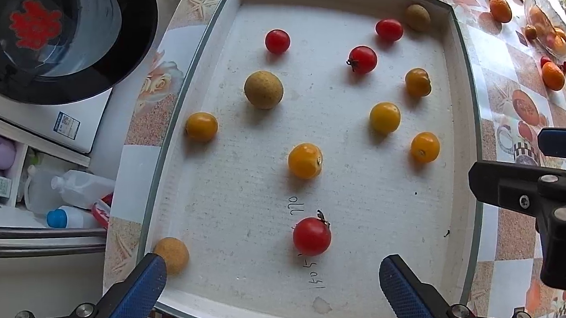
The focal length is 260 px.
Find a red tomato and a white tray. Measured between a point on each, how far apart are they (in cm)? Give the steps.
Red tomato: pixel (312, 236), depth ≈ 14.5 cm
White tray: pixel (228, 196), depth ≈ 17.3 cm
Difference across the image ≈ 5.7 cm
Depth difference = 17.3 − 14.5 = 2.8 cm
Distance = √(difference across the image² + depth difference²) = √(5.7² + 2.8²) = 6.4 cm
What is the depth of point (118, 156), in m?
0.795
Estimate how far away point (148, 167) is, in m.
0.189
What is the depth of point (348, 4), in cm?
19.9
